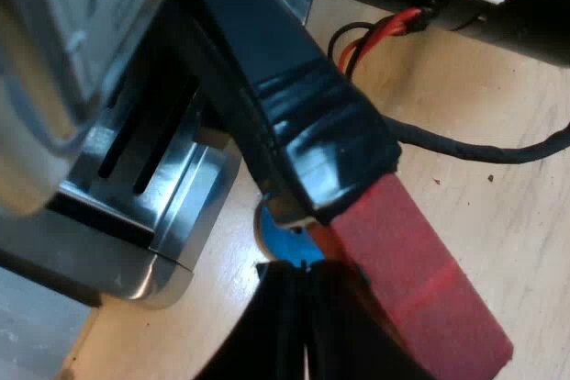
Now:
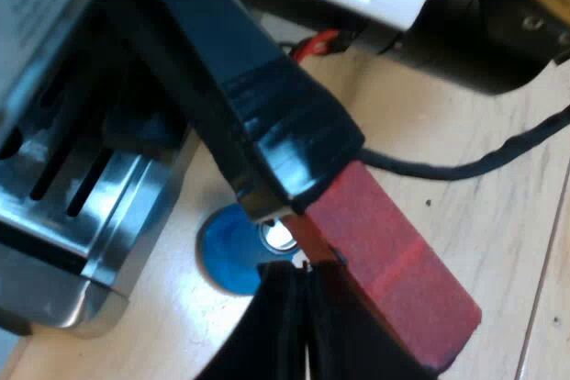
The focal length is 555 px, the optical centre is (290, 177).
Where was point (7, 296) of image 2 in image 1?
[80, 269]
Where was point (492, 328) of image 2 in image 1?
[556, 306]
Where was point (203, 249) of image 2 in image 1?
[261, 225]
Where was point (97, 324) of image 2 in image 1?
[164, 296]
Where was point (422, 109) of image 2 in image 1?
[484, 81]
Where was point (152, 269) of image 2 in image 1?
[213, 244]
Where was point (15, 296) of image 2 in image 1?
[87, 269]
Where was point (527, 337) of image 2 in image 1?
out of view
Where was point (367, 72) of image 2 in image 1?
[426, 44]
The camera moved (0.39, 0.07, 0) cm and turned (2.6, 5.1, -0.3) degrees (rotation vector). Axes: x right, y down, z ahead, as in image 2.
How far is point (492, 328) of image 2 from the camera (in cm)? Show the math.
Match in image 1: (556, 306)
Lens distortion: small
Corrected for the turn = (556, 306) rotated by (-2.6, -5.1, 0.3) degrees = (499, 329)
Parallax in x = 499 - 492 = 7 px, too small to triangulate
Depth by eye ≈ 34.9 cm
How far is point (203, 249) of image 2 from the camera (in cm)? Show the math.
Match in image 1: (261, 225)
Lens distortion: small
Corrected for the turn = (261, 225) rotated by (-2.6, -5.1, 0.3) degrees = (210, 251)
Parallax in x = 210 - 203 = 7 px, too small to triangulate
Depth by eye ≈ 28.6 cm
